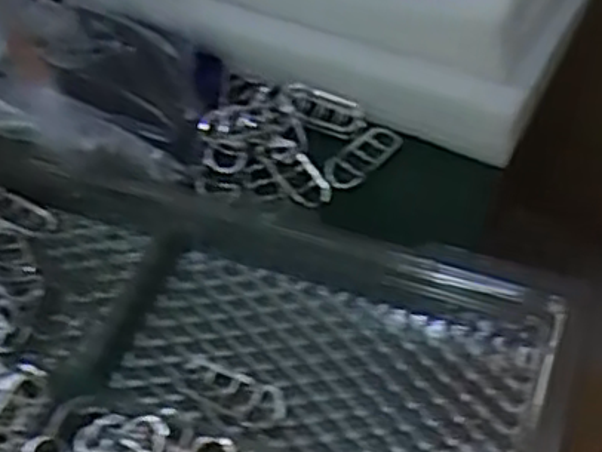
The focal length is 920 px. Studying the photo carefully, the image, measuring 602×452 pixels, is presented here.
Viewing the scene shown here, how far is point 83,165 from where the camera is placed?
50.7 centimetres

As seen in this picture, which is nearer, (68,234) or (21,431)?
(21,431)

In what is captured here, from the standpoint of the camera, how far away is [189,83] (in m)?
0.551

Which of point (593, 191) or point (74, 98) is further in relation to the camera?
point (593, 191)

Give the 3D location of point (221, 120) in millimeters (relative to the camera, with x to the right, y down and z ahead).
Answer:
(-46, -61, 537)

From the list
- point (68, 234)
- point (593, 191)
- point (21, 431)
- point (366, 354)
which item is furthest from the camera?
point (593, 191)

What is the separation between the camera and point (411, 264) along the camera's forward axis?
447 millimetres

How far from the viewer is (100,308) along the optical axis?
18.78 inches

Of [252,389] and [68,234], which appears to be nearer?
[252,389]

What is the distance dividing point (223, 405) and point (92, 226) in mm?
136

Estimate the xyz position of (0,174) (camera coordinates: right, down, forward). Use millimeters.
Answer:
(-164, -28, 512)

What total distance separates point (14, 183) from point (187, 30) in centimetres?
14.1

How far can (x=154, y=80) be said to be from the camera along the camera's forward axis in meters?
0.531

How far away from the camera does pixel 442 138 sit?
528 mm

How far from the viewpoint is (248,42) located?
1.831 feet

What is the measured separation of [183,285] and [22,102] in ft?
0.452

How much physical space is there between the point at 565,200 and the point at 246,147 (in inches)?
31.94

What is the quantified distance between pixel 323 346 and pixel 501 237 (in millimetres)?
899

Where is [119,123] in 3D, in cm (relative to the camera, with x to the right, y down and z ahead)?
(-10.0, -5.6, 51.4)

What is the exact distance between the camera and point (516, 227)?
1.290m

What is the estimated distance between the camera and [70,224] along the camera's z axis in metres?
0.506

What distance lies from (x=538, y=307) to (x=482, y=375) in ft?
0.140

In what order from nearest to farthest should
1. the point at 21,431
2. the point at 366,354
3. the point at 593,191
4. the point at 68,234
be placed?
the point at 21,431, the point at 366,354, the point at 68,234, the point at 593,191
